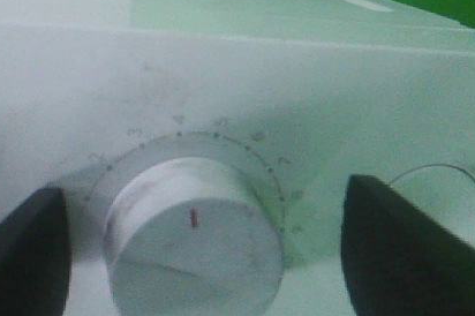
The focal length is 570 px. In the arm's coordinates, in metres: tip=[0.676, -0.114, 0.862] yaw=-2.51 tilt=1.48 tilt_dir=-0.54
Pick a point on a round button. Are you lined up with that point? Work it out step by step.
Round button: pixel (445, 201)
Going straight down, the gripper lands at: (193, 224)
Offset right in the picture ≈ -0.002 m
Offset up in the picture ≈ 0.018 m
Picture right, in the arm's axes = (cos(yaw), sin(yaw)) = (cos(-2.51), sin(-2.51)) = (-0.807, -0.590)
Picture up, in the arm's axes = (-sin(yaw), cos(yaw)) = (0.590, -0.807)
Move = offset right * picture right + offset up * picture up = -0.002 * (-0.807, -0.590) + 0.018 * (0.590, -0.807) = (0.012, -0.013) m
Target = tip + move = (0.676, -0.114) + (0.012, -0.013) = (0.688, -0.127) m
Distance to move = sqrt(0.012^2 + (-0.013)^2) = 0.018 m
Lined up (within 0.02 m)? 0.018 < 0.02, so yes
